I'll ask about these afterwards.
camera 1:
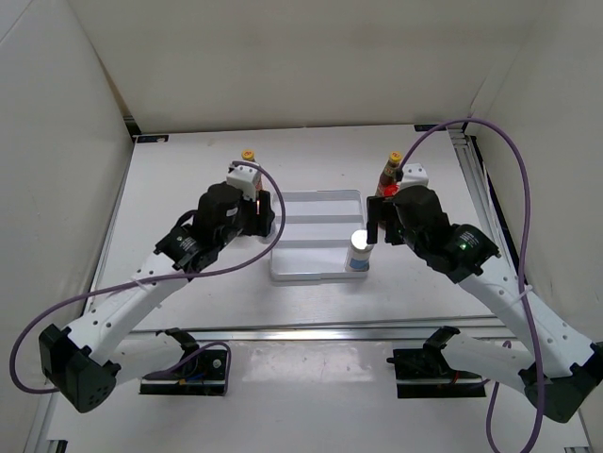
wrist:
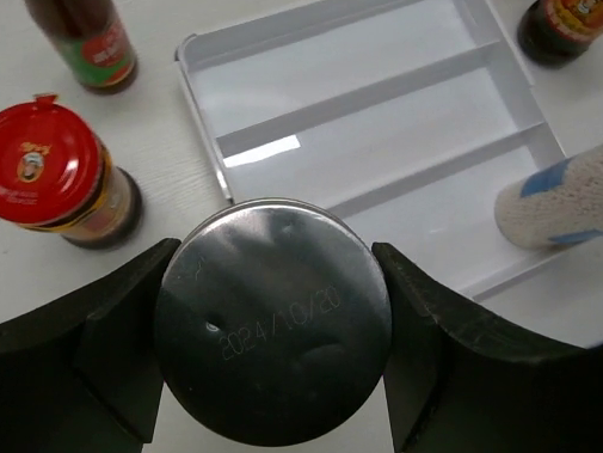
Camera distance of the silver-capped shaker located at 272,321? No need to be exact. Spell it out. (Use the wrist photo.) One hundred seven millimetres.
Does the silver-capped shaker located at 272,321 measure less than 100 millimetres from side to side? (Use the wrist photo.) Yes.
